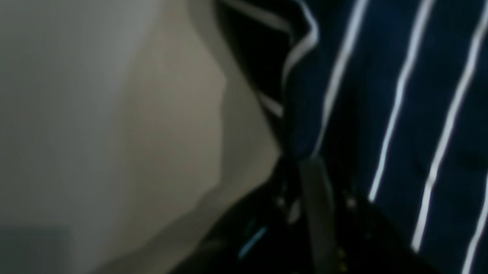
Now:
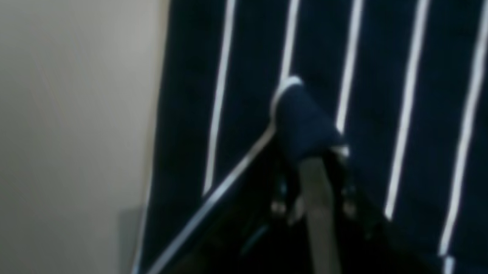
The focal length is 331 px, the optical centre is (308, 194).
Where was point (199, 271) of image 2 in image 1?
on the gripper
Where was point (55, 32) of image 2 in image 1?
out of view
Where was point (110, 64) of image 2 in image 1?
out of view
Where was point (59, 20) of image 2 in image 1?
out of view
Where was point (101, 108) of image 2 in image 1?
out of view
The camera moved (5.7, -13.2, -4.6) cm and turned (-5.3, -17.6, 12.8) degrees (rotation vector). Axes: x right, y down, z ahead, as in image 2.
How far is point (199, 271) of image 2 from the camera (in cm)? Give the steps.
Match in image 1: it moves with the camera, so can't triangulate
Depth by eye ≈ 6.6 cm
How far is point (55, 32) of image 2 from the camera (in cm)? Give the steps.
Match in image 1: out of view, so can't triangulate
Depth by eye ≈ 14.7 cm
